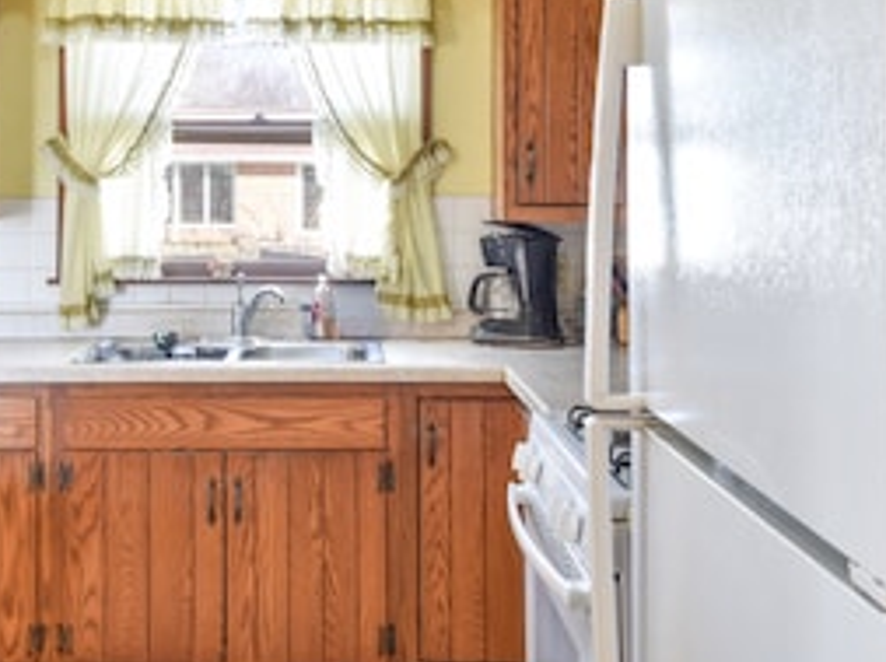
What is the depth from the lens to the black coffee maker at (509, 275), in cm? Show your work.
Edges: (514, 221), (514, 340)
True size across the line of sight ≈ 36.1 cm
Size in pixels = 340 − 221 = 119 px
Focal length ≈ 1220 px
Depth = focal length × true size / size in pixels = 1220 × 36.1 / 119 = 370.1 cm
